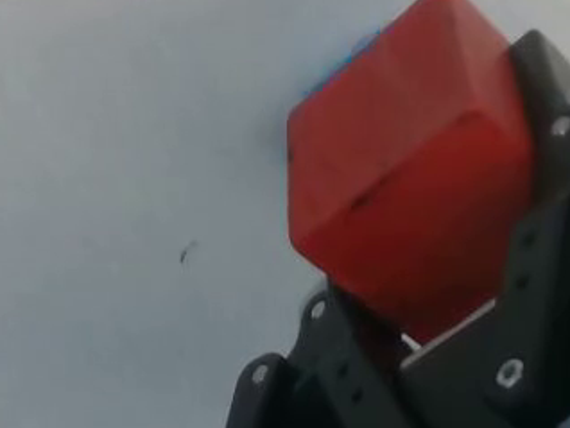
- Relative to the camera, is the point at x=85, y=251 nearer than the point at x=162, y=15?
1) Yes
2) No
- 2
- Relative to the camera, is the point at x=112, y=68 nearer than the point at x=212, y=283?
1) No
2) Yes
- 2
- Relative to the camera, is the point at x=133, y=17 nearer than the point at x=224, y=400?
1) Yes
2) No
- 1
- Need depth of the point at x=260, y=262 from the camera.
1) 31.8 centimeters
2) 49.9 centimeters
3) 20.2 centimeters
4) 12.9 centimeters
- 2
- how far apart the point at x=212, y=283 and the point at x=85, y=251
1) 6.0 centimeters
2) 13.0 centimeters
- 1
